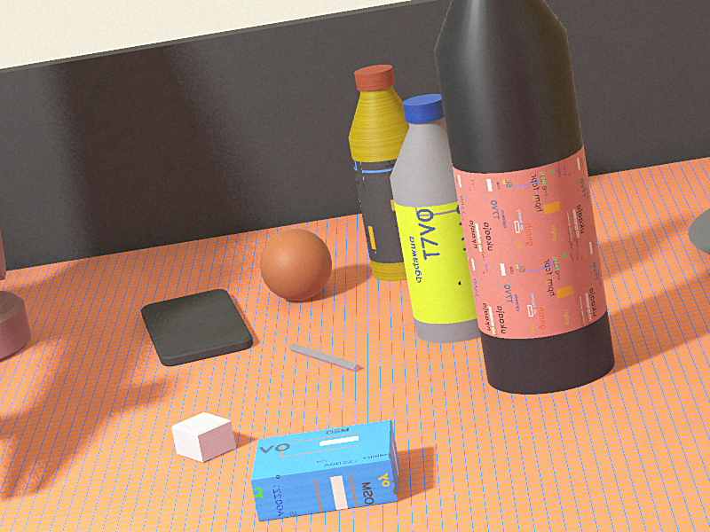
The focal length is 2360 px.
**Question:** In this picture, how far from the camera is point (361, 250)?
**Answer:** 1.96 meters

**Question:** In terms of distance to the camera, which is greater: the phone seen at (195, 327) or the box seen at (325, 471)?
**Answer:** the phone

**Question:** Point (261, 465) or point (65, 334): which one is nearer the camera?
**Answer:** point (261, 465)

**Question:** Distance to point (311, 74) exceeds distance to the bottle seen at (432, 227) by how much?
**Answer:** 0.37 meters

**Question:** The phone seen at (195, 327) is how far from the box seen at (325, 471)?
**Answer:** 0.40 meters

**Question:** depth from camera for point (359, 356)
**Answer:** 1.71 meters

